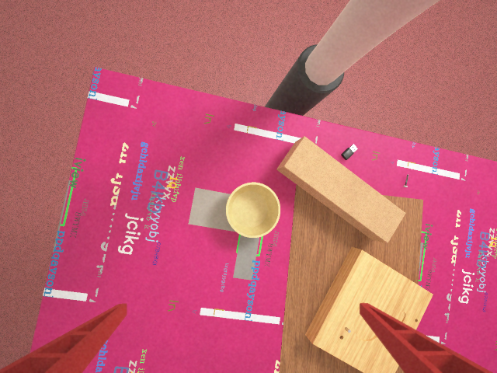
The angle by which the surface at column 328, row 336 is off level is 0 degrees.
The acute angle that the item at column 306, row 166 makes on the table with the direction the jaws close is 35 degrees.
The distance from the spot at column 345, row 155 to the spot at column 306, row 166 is 104mm.
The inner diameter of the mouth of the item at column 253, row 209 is 83mm.
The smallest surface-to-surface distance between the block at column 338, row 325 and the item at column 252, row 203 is 154mm.
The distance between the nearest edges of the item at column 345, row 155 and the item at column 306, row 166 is 30mm.
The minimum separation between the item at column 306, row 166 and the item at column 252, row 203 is 40mm.
